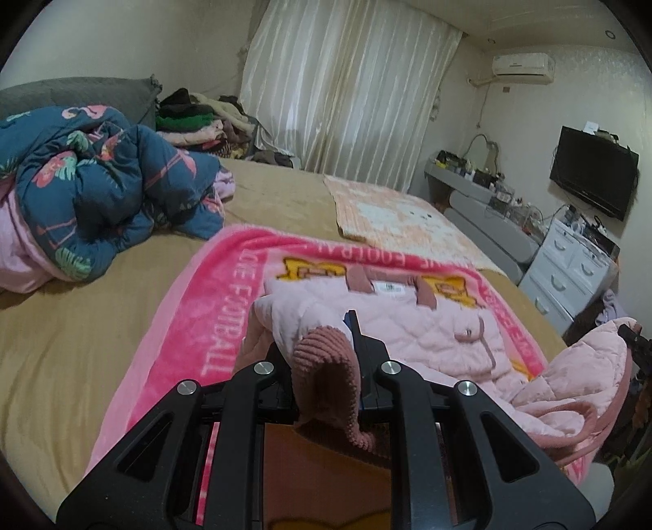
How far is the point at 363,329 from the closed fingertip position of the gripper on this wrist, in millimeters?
273

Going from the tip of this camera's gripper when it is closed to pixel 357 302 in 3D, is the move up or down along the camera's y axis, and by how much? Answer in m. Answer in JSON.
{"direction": "down", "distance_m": 0.040}

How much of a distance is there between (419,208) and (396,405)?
1.542 metres

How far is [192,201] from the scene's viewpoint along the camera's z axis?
618 millimetres

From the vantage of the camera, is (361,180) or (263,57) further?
(361,180)

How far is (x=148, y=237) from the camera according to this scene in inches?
22.99

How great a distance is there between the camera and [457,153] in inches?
103.20

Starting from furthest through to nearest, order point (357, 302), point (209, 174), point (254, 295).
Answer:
point (209, 174) > point (254, 295) > point (357, 302)

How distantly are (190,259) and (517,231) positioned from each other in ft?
6.275

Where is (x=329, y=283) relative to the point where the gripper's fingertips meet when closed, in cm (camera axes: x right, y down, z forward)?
(0.9, 1.7, 41.6)

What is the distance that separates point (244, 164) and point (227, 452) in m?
1.606

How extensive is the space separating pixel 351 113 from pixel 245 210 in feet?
6.636

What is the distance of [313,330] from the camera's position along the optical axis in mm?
82

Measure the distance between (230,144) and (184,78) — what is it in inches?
46.96

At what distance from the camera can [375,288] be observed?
0.585 m

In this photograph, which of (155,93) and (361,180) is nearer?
(155,93)

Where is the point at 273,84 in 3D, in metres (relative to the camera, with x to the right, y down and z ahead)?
(-0.526, -1.775, 2.058)

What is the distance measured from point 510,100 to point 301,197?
2554 mm

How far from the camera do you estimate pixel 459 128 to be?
8.030 ft

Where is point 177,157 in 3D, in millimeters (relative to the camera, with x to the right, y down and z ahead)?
(-408, -283, 565)

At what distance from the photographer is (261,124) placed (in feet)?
7.423

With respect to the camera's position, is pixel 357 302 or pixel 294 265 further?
pixel 294 265

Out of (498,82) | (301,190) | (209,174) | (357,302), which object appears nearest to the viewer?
(357,302)

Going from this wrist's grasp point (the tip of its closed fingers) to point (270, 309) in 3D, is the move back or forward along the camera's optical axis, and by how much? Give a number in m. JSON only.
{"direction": "back", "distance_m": 0.030}

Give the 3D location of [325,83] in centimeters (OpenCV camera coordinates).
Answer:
(0.3, -177.2, 208.1)

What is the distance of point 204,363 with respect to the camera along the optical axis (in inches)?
13.39

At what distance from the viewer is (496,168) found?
2015 mm
